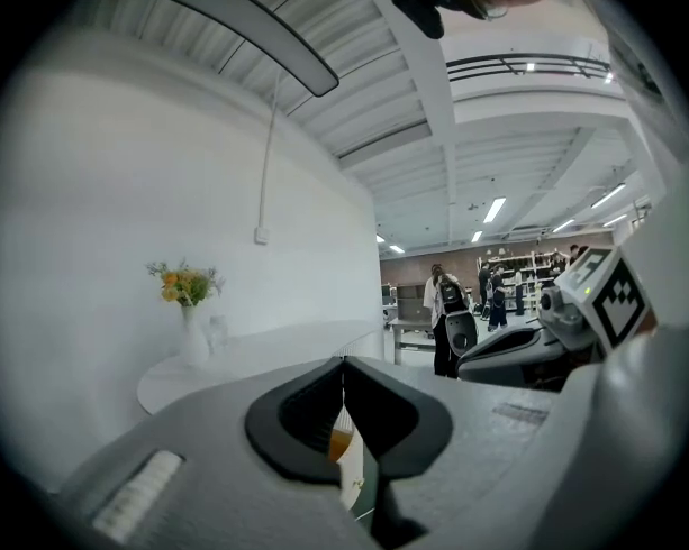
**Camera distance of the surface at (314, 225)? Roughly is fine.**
55 inches

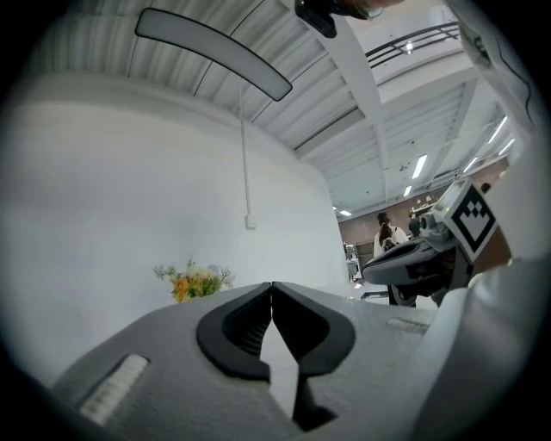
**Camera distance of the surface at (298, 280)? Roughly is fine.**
43 inches

